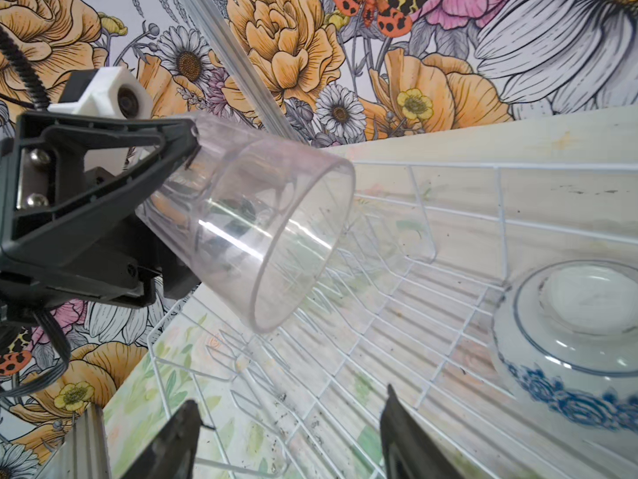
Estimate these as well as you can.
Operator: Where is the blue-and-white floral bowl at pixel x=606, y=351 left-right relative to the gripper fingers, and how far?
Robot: I'd say 17.2 cm right.
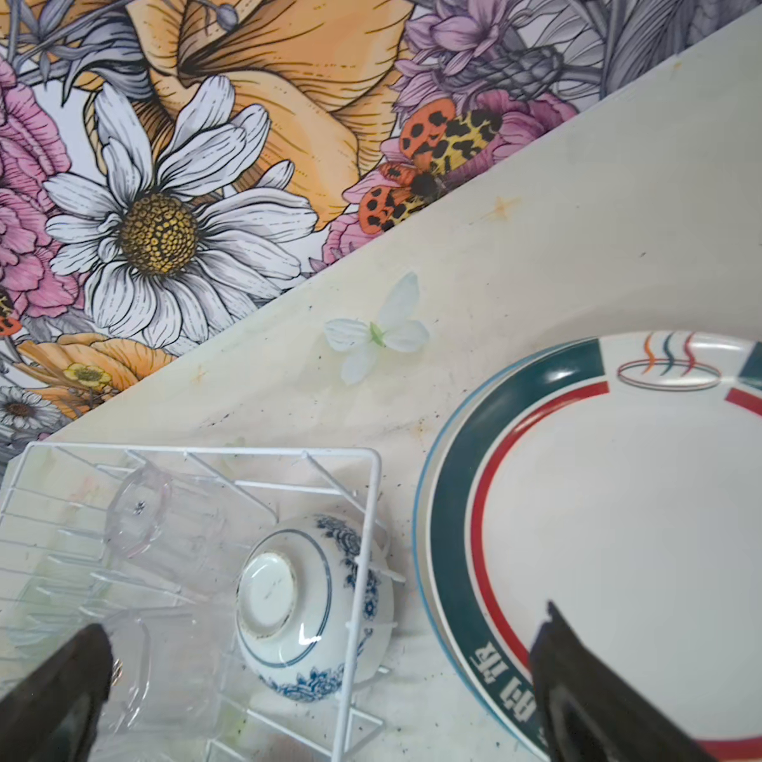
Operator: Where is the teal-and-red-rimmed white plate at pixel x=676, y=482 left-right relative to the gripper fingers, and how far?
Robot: I'd say 17.7 cm right.
